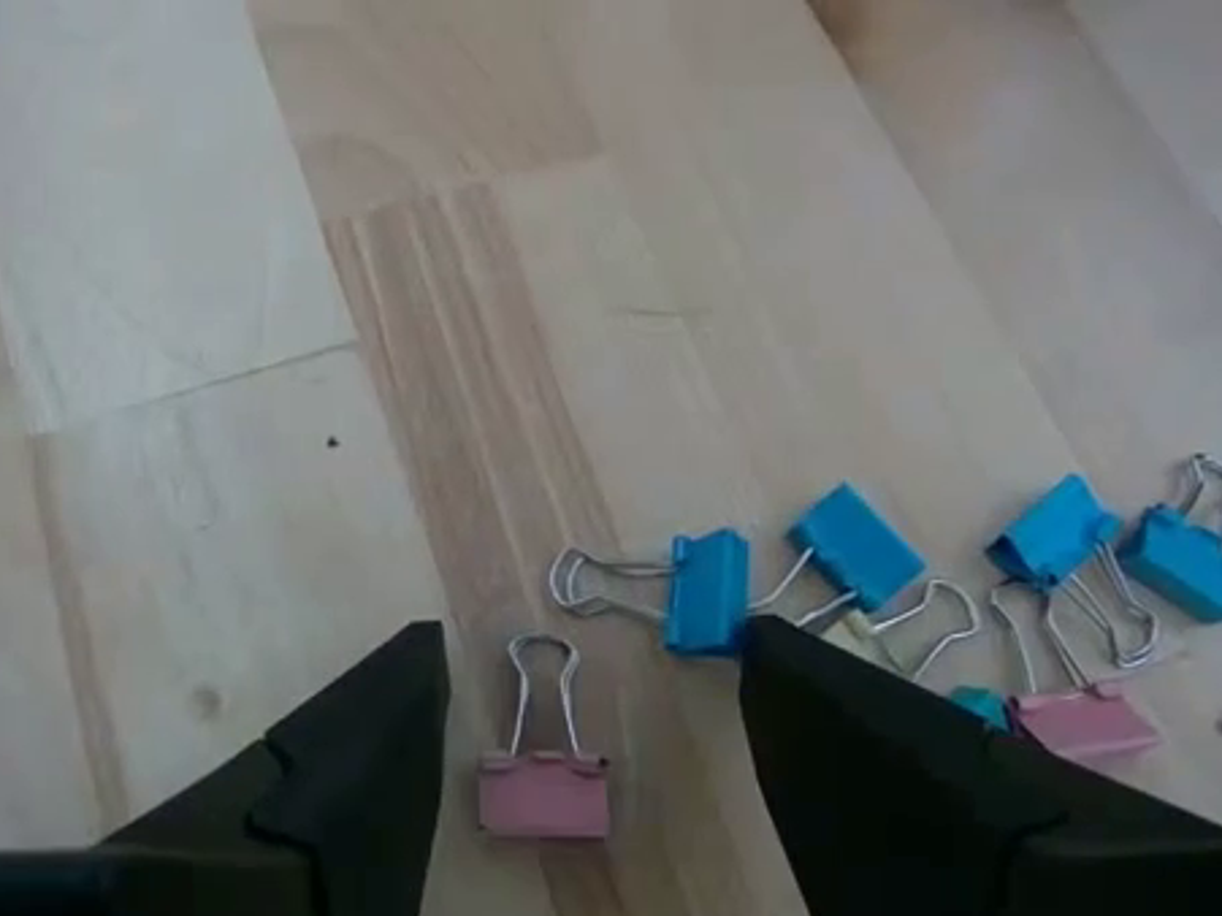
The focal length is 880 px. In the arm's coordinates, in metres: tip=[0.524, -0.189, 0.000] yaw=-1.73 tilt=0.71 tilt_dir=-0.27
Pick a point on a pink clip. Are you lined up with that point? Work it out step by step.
Pink clip: pixel (540, 787)
Going straight down, the gripper lands at: (576, 658)
Offset right in the image ≈ -0.005 m
Offset up in the image ≈ -0.017 m
Image right, in the arm's axes = (cos(yaw), sin(yaw)) = (cos(-1.73), sin(-1.73)) = (-0.159, -0.987)
Image up, in the arm's axes = (-sin(yaw), cos(yaw)) = (0.987, -0.159)
Move = offset right × image right + offset up × image up = -0.005 × (-0.159, -0.987) + (-0.017) × (0.987, -0.159) = (-0.016, 0.008) m
Target = tip + move = (0.524, -0.189) + (-0.016, 0.008) = (0.508, -0.181) m
Length of the move = √((-0.016)² + 0.008²) = 0.018 m
Lined up (within 0.02 m)? 0.018 < 0.02, so yes
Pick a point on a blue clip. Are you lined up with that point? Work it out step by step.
Blue clip: pixel (1185, 559)
Going straight down, the gripper lands at: (576, 658)
Offset right in the image ≈ 0.084 m
Offset up in the image ≈ 0.012 m
Image right, in the arm's axes = (cos(yaw), sin(yaw)) = (cos(-1.73), sin(-1.73)) = (-0.159, -0.987)
Image up, in the arm's axes = (-sin(yaw), cos(yaw)) = (0.987, -0.159)
Move = offset right × image right + offset up × image up = 0.084 × (-0.159, -0.987) + 0.012 × (0.987, -0.159) = (-0.002, -0.085) m
Target = tip + move = (0.524, -0.189) + (-0.002, -0.085) = (0.522, -0.274) m
Length of the move = √((-0.002)² + (-0.085)²) = 0.085 m
Lined up (within 0.02 m)? 0.085 ≥ 0.02, so no
